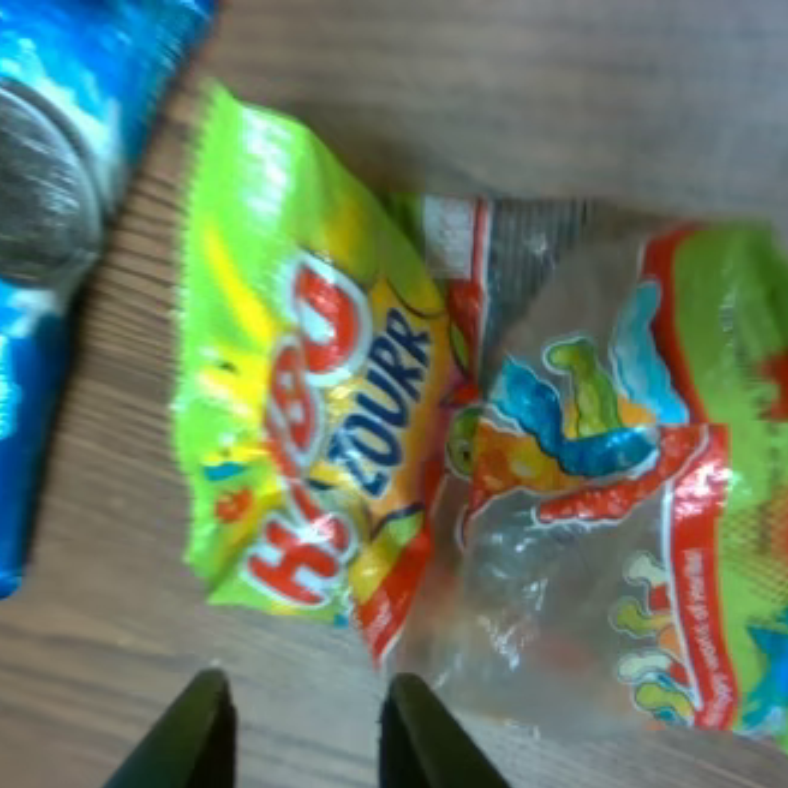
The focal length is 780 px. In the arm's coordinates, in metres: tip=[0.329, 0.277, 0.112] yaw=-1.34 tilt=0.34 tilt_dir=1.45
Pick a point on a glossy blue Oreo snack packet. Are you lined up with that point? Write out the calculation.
Glossy blue Oreo snack packet: at (46, 73)
Where the gripper would land: (411, 504)
Offset right in the image ≈ -0.088 m
Offset up in the image ≈ 0.084 m
Image right, in the arm's axes = (cos(yaw), sin(yaw)) = (cos(-1.34), sin(-1.34)) = (0.229, -0.973)
Image up, in the arm's axes = (-sin(yaw), cos(yaw)) = (0.973, 0.229)
Move = offset right · image right + offset up · image up = -0.088 · (0.229, -0.973) + 0.084 · (0.973, 0.229) = (0.062, 0.105) m
New position = tip + move = (0.329, 0.277) + (0.062, 0.105) = (0.391, 0.382) m
Distance to move = √(0.062² + 0.105²) = 0.122 m
Lined up (within 0.02 m)? 0.122 ≥ 0.02, so no
